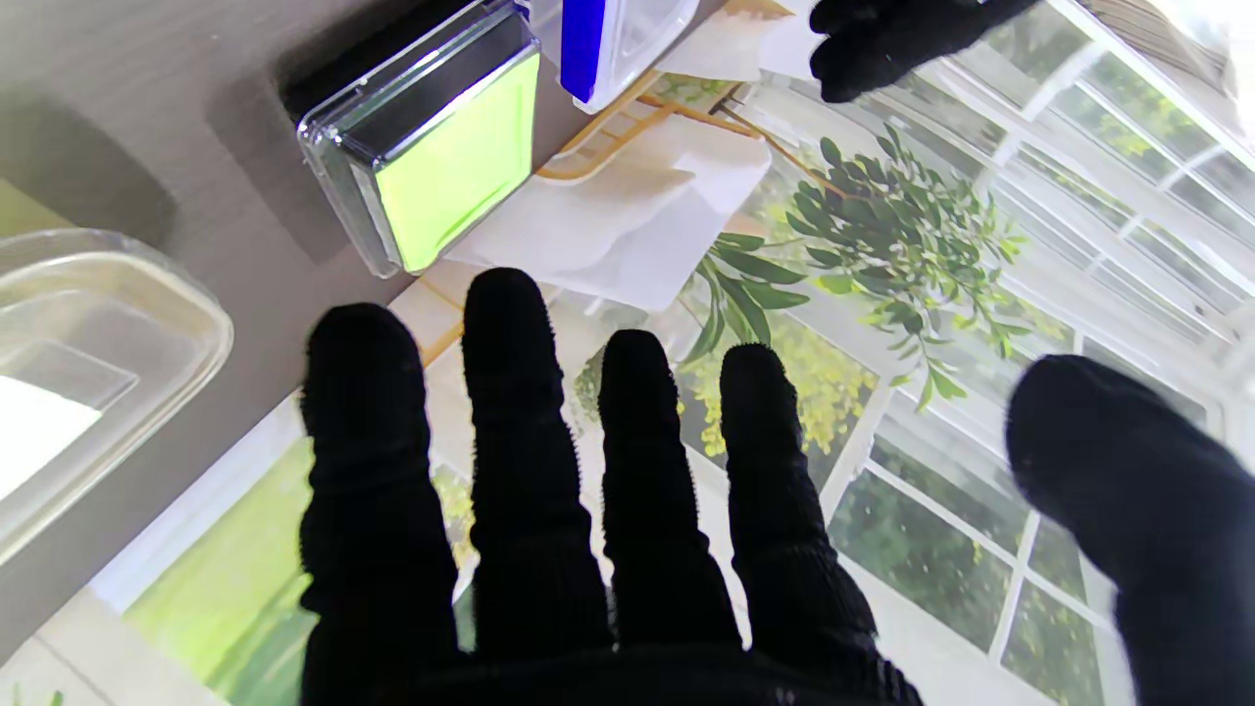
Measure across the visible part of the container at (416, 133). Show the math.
Actual size ≈ 14.5 cm
Edges: (327, 197), (539, 62)
Size in pixels = sqrt((539 - 327)^2 + (197 - 62)^2) = 251 px
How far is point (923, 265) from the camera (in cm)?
64.3
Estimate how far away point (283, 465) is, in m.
0.443
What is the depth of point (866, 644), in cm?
10.0
